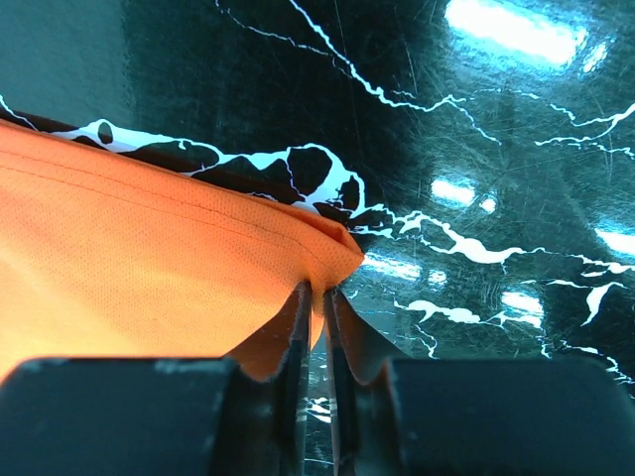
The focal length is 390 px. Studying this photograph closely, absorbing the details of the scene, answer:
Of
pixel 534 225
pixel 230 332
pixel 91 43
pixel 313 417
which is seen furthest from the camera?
pixel 313 417

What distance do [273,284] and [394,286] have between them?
0.149 feet

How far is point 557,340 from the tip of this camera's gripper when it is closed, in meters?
0.099

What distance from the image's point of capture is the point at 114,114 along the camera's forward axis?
0.110 meters

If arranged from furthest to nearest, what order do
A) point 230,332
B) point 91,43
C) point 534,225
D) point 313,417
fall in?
1. point 313,417
2. point 230,332
3. point 534,225
4. point 91,43

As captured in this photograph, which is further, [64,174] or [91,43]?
[64,174]

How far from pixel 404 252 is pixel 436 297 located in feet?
0.087

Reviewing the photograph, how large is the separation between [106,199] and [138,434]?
4.75 inches

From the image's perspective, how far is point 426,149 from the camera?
107mm

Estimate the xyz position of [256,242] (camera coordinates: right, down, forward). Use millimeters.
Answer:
(-23, 0, 135)

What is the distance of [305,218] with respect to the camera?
0.416ft

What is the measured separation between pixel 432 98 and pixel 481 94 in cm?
1.2

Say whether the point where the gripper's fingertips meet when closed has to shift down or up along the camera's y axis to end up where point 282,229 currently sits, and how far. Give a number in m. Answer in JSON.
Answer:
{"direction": "up", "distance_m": 0.024}

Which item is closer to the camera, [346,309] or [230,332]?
[346,309]

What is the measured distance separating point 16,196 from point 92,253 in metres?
0.031

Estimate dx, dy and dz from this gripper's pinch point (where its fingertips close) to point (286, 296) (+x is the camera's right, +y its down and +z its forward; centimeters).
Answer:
(-1.2, 0.2, 0.3)

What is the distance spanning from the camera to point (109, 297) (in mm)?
164

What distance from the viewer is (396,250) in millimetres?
133

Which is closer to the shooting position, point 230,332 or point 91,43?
point 91,43

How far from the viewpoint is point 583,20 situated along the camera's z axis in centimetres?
8.4

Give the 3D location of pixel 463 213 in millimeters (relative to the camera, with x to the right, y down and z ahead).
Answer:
(44, -9, 120)

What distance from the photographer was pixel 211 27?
0.093 meters

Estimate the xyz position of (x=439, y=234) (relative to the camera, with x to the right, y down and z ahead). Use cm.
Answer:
(3.8, -0.3, 12.6)

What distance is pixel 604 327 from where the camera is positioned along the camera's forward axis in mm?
147

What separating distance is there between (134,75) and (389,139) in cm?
7.1

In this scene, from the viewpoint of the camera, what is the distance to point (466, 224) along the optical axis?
12.2cm

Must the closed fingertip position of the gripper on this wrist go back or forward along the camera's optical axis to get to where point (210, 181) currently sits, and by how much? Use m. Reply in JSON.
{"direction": "back", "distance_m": 0.027}
